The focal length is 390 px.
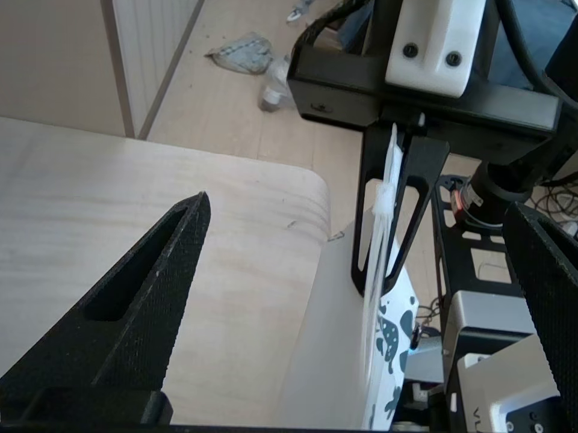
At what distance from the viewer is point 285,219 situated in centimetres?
33.7

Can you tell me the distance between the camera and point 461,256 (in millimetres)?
531

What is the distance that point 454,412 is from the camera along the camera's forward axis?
16.61 inches

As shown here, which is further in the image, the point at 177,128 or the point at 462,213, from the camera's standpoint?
the point at 177,128

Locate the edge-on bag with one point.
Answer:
(332, 337)

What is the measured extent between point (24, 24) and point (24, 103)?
0.245 ft

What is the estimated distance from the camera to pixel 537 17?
1098mm

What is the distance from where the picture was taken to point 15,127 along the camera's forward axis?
34.8 cm

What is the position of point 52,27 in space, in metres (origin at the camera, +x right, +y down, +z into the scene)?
(-0.161, -0.130, 0.285)

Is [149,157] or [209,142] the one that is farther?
[209,142]

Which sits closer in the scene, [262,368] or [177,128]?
[262,368]

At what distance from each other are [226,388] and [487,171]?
0.437 meters

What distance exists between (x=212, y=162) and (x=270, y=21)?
1.644 metres

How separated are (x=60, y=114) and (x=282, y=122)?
3.738 ft

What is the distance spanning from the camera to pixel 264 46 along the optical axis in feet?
5.370

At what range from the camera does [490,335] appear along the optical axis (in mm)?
463

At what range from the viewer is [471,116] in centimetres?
15.9

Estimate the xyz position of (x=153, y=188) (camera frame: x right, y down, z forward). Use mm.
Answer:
(-110, -23, 335)
